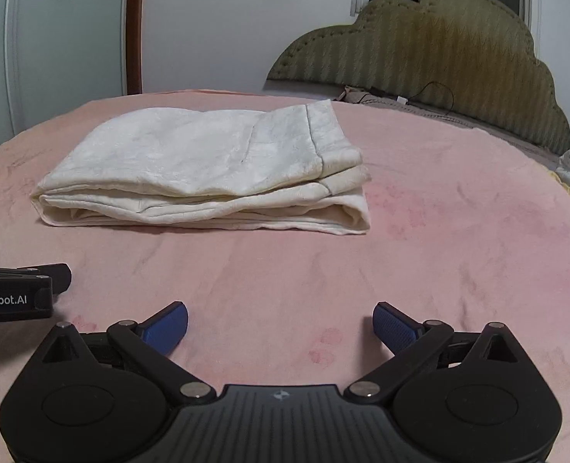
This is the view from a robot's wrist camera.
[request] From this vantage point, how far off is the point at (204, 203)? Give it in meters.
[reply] about 0.179 m
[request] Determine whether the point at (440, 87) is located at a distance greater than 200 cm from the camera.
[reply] no
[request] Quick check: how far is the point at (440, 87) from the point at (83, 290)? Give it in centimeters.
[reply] about 164.5 cm
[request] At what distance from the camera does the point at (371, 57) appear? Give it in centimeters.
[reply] about 118.9 cm
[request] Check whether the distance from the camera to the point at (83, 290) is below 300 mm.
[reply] yes
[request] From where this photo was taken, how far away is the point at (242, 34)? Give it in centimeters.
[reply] about 119.3 cm
